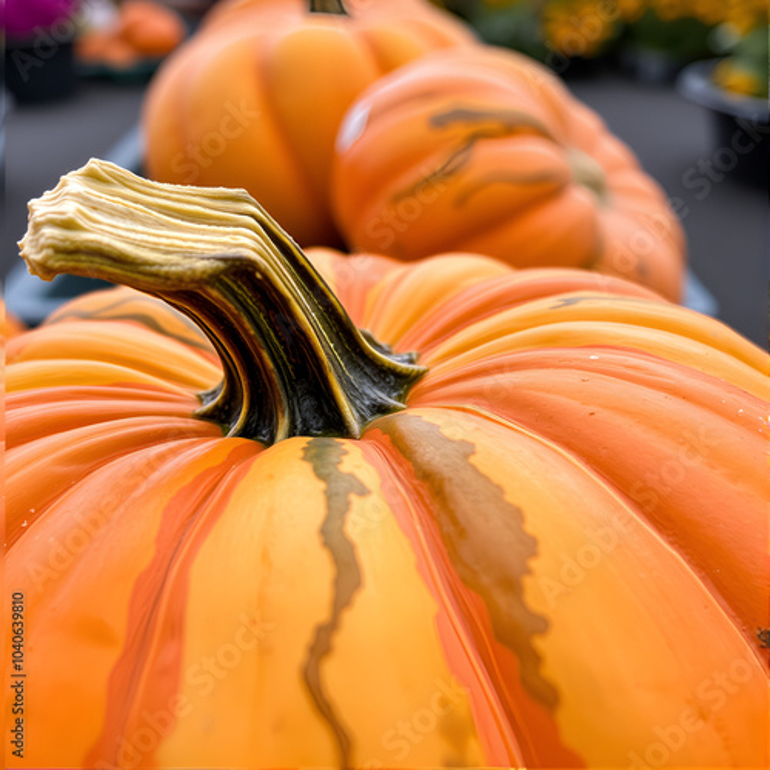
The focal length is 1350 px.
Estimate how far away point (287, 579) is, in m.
0.534
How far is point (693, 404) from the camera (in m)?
0.615
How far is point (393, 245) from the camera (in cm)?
103.5
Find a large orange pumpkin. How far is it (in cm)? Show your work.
Location: (499, 173)
Opposite edges: (342, 127), (681, 228)
Size in pixels = sqrt((681 - 342)^2 + (228 - 127)^2) = 354 px
True size: about 27.0 cm
Distance from the camera = focal length * true size / size in pixels = 1350 * 27.0 / 354 = 103.0 cm
